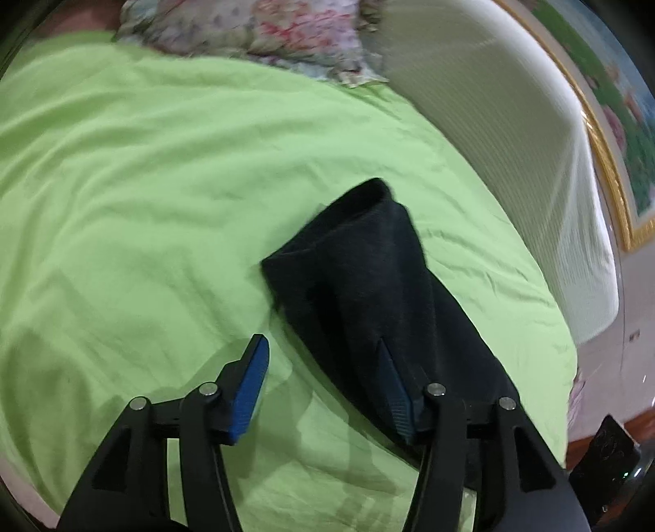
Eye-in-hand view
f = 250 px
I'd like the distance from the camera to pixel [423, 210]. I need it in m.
0.294 metres.

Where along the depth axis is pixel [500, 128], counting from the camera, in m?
0.359 metres.

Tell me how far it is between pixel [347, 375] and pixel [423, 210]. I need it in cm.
23.3 centimetres.

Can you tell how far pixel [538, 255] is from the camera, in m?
0.505 metres.

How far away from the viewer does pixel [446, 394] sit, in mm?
70 millimetres.

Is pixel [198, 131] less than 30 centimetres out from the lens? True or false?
True.

